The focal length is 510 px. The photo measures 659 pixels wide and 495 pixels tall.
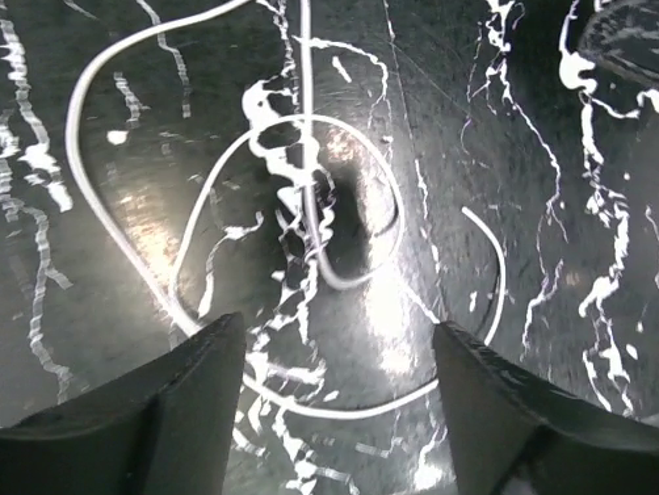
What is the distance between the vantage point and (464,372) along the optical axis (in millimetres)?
107

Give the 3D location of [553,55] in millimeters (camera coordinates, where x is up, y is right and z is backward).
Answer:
(79, 92, -209)

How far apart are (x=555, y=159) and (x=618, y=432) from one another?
0.171 m

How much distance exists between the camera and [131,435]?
7.0 cm

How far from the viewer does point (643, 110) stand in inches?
8.53

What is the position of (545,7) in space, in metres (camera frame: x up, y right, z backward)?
(0.096, 0.087, -0.204)

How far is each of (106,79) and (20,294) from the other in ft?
0.309

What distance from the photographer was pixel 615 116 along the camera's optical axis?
216 millimetres

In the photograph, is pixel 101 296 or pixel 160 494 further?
pixel 101 296

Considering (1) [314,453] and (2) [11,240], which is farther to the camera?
(1) [314,453]

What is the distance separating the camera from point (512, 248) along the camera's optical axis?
0.225 metres

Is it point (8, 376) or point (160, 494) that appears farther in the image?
point (8, 376)

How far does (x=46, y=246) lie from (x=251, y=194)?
0.084m

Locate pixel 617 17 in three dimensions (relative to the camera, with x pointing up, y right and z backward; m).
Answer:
(0.066, 0.083, -0.146)

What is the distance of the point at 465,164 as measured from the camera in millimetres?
215

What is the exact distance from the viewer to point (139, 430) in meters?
0.073

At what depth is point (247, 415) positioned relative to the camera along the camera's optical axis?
232mm

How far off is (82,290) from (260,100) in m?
0.107

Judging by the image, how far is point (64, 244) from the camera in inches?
8.22

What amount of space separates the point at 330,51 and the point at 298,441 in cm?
17.1

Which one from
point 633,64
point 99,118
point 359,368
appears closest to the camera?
point 633,64

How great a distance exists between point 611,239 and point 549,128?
60 millimetres

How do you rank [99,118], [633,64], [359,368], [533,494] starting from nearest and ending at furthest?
[533,494] < [633,64] < [99,118] < [359,368]
